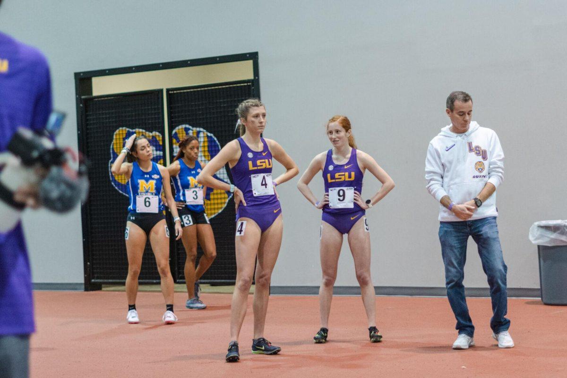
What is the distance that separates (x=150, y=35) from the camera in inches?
713

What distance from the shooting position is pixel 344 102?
1591 centimetres

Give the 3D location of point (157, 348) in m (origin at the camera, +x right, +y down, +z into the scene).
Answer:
(-0.97, 1.22, 10.10)

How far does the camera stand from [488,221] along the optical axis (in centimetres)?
896

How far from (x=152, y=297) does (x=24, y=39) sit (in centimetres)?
491

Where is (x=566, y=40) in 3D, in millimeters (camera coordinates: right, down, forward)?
(2990, -1571, 13922)

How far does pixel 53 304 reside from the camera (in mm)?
16109

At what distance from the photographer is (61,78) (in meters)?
19.2

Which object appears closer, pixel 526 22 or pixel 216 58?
pixel 526 22

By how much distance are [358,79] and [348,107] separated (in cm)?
37

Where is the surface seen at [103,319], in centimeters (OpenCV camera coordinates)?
(-185, 134, 1356)

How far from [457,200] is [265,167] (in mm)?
1349

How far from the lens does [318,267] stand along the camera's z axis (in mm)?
16266

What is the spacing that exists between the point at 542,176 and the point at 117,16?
704 centimetres

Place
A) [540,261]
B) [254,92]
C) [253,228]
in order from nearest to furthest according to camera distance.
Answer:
[253,228] < [540,261] < [254,92]

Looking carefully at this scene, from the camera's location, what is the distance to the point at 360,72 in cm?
1573

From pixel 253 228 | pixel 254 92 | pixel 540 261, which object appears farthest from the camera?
pixel 254 92

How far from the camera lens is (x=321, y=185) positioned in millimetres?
16187

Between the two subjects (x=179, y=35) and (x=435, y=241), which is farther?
(x=179, y=35)

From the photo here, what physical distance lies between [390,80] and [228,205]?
3.12m

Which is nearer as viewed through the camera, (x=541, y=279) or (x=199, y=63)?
(x=541, y=279)

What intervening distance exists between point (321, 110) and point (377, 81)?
3.13ft

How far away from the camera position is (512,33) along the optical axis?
14.3m
